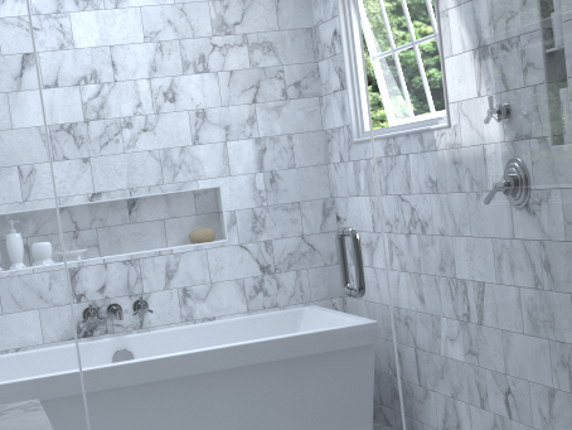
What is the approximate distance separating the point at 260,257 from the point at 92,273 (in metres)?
1.03

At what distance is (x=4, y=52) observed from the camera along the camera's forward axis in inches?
283

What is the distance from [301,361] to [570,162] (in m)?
1.78

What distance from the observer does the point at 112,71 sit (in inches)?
284

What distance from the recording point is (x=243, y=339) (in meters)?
6.66

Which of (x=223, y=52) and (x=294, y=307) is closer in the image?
(x=294, y=307)

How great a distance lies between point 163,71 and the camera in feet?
23.9

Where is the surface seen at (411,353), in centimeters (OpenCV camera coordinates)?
(72, 79, 638)

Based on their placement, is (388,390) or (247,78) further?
(247,78)

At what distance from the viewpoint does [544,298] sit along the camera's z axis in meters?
5.79

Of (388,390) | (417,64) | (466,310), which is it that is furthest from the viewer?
(417,64)

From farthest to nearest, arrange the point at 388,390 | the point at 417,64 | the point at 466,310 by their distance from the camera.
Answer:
the point at 417,64 → the point at 388,390 → the point at 466,310

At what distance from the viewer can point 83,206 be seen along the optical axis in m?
6.91

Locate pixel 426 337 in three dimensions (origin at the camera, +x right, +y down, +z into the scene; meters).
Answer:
(0.79, 0.69, 6.28)

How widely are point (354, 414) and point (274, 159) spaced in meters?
1.89

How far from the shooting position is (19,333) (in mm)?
6508

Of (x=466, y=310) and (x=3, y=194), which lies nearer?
(x=466, y=310)

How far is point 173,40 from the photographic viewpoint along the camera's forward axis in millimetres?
7390

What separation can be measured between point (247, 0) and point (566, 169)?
2.70m

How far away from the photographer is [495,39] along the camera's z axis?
6.48 metres

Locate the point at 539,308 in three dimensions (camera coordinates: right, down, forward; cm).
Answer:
(131, 48, 579)

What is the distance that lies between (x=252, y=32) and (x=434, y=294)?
2.35 m

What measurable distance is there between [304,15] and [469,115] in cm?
179
